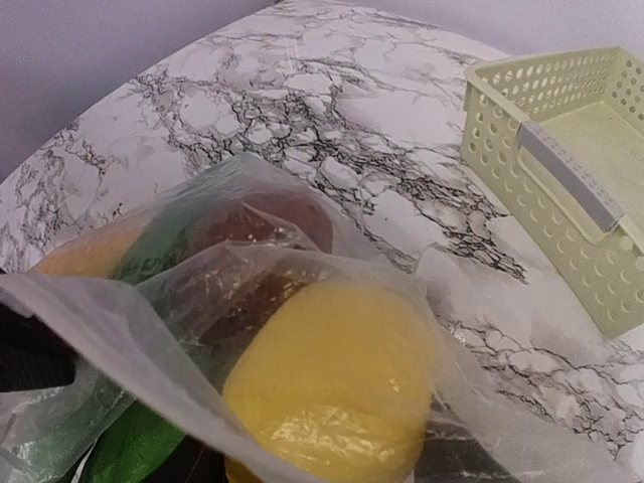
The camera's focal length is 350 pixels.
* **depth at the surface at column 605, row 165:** 9.9 inches
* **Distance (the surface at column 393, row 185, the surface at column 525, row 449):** 8.1 inches
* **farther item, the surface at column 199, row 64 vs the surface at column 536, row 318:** the surface at column 199, row 64
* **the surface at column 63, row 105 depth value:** 16.7 inches
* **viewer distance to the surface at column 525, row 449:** 5.8 inches
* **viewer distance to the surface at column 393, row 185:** 10.3 inches
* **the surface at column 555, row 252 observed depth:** 7.8 inches
